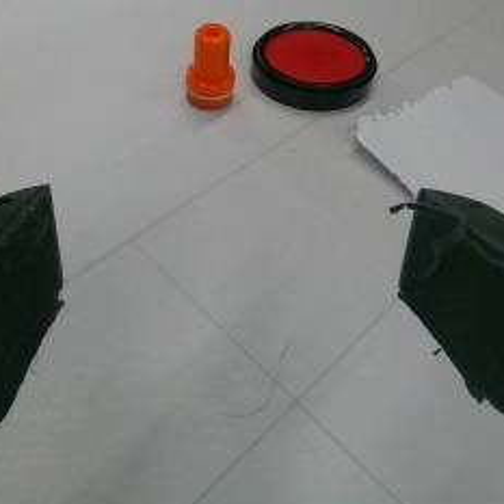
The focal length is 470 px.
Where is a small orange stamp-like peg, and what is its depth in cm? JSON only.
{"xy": [208, 74], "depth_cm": 23.5}
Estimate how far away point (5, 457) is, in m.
0.144
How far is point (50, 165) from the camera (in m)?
0.220
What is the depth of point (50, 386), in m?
0.158
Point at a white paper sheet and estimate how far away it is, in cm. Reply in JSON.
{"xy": [463, 146], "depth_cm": 23.4}
